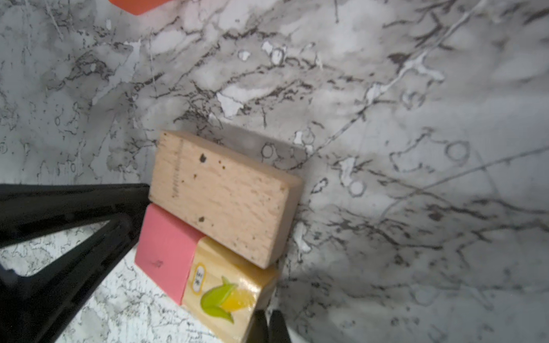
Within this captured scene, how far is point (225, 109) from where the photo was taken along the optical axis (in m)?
0.108

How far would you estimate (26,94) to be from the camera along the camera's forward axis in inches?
7.05

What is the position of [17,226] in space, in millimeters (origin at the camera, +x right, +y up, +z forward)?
(-84, -17, 84)

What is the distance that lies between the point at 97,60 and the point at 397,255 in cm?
16.9

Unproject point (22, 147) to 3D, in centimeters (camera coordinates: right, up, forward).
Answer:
(-18.3, 1.6, 18.7)

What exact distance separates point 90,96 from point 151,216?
3.41 inches

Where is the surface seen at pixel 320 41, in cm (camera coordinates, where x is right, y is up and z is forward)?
(1.5, 4.1, 8.9)

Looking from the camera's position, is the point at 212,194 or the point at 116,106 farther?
the point at 116,106

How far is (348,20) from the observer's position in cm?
8.5

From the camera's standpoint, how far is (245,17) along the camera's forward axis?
101mm

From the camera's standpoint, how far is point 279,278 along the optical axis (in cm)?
10.1

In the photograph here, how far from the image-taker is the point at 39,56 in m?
0.169

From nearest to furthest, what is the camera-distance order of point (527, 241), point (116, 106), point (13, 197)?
point (527, 241)
point (13, 197)
point (116, 106)

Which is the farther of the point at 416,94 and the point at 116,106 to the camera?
the point at 116,106

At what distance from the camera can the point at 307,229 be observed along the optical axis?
0.095 m

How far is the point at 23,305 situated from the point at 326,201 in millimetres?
125

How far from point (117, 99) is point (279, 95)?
3.67 inches

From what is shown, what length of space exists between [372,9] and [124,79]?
0.389 ft

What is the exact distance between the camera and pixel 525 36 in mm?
67

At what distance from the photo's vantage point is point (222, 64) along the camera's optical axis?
107 mm

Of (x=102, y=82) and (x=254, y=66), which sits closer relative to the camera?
(x=254, y=66)

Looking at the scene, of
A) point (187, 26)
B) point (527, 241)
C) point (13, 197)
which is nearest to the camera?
point (527, 241)

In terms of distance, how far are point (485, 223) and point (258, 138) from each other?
0.075 meters
